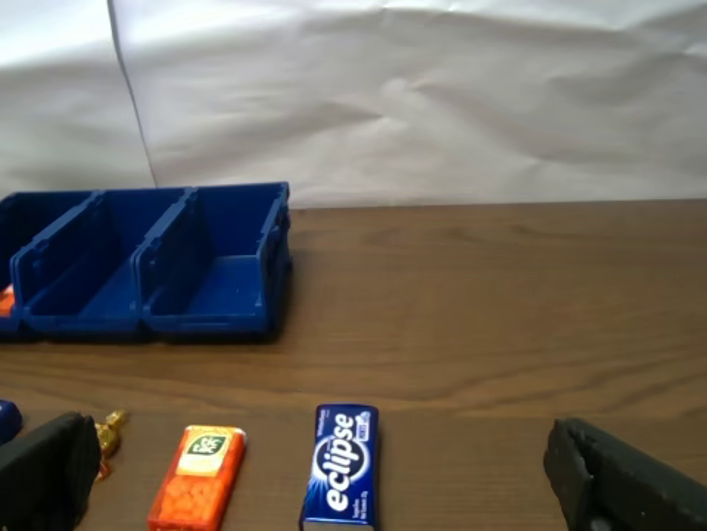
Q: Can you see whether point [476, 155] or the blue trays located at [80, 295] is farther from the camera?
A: Point [476, 155]
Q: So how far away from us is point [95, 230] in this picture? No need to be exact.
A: 45 cm
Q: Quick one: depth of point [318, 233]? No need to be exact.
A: 56 cm
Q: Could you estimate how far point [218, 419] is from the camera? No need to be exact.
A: 32 cm
